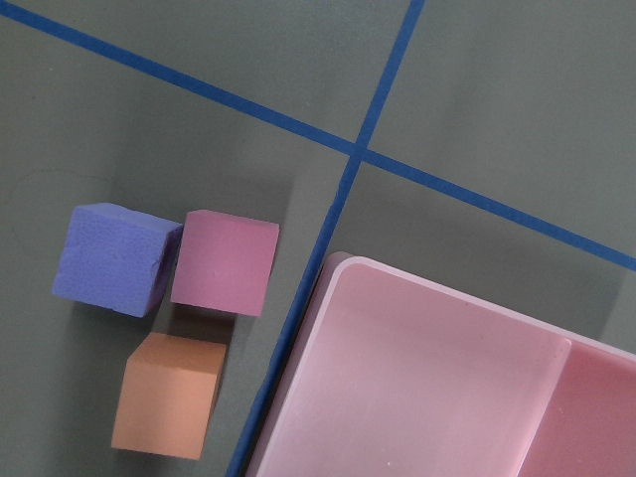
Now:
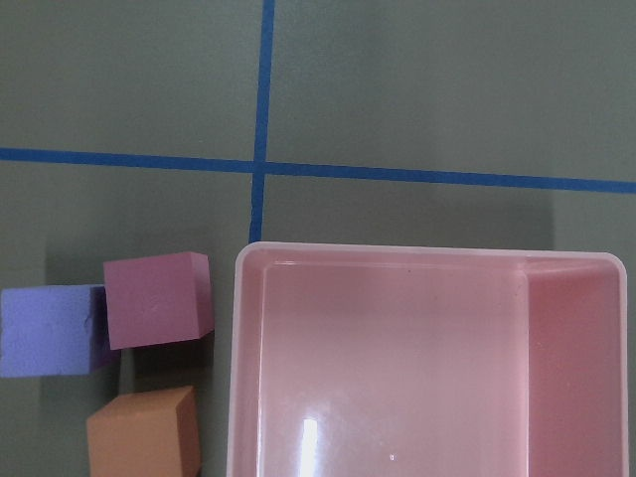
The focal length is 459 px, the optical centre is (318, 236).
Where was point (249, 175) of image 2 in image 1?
[346, 156]
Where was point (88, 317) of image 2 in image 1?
[156, 262]
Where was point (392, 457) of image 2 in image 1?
[388, 464]
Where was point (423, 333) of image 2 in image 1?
[458, 364]
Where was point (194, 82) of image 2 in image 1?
[321, 38]
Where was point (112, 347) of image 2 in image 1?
[172, 299]
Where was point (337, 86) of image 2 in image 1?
[465, 94]
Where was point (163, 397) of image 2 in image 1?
[199, 352]
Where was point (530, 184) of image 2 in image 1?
[609, 256]
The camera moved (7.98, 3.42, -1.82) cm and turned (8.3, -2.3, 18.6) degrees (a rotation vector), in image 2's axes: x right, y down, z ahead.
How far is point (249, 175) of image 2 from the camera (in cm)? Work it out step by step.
In image 1: (346, 156)
Lens distortion: small
With the camera's turn undone = (346, 156) rotated by (-8.3, 2.3, -18.6) degrees = (348, 214)
Disparity in x = 348 − 249 = 99 px
Pixels from centre = 348 − 318 = 30 px
Depth = (focal length × move right − pixels from centre × move ahead) / disparity = (459 × 7.98 − 30 × (-1.82)) / 99 = (3662.82 − (-54.6)) / 99 = 3717.42 / 99 = 37.5 cm
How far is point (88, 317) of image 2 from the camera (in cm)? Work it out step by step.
In image 1: (156, 262)
Lens distortion: small
With the camera's turn undone = (156, 262) rotated by (-8.3, 2.3, -18.6) degrees = (200, 376)
Disparity in x = 200 − 88 = 112 px
Pixels from centre = 200 − 318 = -118 px
Depth = (focal length × move right − pixels from centre × move ahead) / disparity = (459 × 7.98 − (-118) × (-1.82)) / 112 = (3662.82 − 214.76) / 112 = 3448.06 / 112 = 30.8 cm
